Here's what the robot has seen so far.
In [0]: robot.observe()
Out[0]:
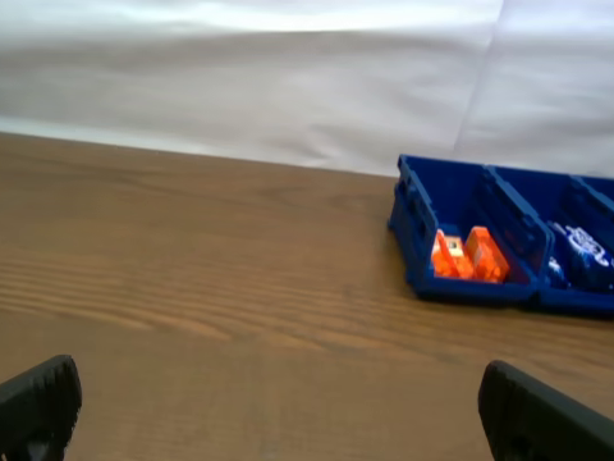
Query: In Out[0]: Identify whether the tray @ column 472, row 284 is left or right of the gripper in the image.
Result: right
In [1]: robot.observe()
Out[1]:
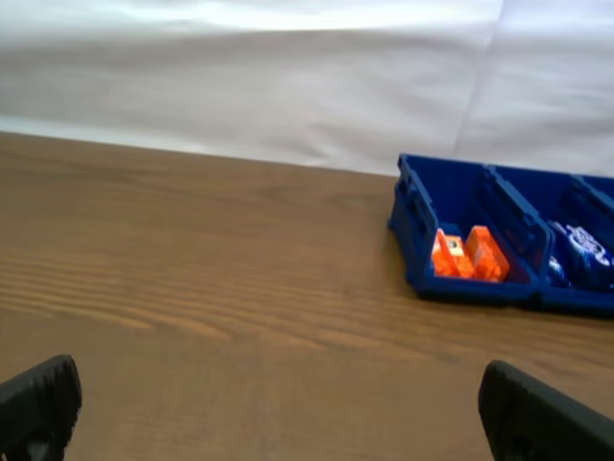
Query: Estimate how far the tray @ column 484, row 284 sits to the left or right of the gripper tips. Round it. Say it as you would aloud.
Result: seventeen centimetres right
